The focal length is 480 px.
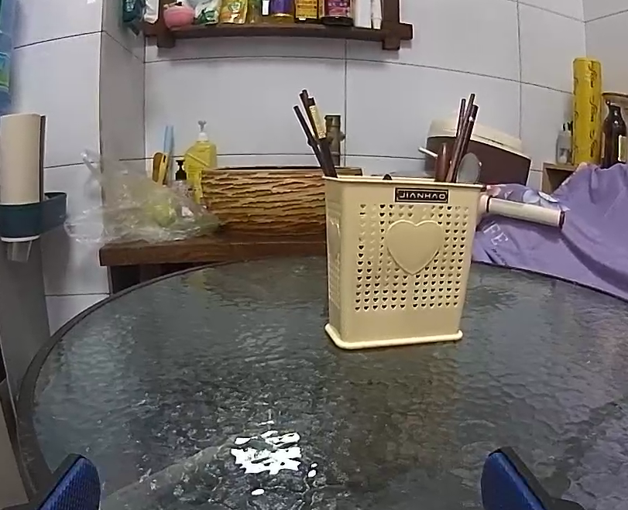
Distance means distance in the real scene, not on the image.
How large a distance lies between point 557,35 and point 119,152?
4.827 feet

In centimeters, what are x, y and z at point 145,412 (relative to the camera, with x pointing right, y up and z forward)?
(-12.3, -11.3, 31.7)

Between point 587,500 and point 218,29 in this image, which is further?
point 218,29

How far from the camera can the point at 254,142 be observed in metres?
1.377

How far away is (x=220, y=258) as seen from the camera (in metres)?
0.958

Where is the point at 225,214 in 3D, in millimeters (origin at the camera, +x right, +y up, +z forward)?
(-194, 91, 1039)

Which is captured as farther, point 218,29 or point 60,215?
point 218,29

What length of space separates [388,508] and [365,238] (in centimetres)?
24.0

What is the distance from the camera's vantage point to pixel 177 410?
321 millimetres

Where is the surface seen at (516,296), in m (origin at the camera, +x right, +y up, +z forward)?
(0.286, -0.053, 0.628)

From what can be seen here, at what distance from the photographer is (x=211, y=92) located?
1.331 m

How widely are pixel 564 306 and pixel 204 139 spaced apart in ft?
3.420

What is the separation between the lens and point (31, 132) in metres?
0.726

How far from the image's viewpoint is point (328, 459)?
27.0 cm

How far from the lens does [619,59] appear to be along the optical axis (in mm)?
1243

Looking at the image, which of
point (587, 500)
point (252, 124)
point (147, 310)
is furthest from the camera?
point (252, 124)

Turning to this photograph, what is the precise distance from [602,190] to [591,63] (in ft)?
1.492

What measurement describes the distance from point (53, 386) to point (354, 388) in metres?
0.251

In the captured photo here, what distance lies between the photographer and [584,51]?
142.0 centimetres

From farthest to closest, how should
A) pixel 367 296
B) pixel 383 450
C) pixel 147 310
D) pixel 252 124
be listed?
pixel 252 124 → pixel 147 310 → pixel 367 296 → pixel 383 450

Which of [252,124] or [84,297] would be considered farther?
[252,124]

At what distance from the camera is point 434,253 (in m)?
0.433

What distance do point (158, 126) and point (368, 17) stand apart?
0.691 m
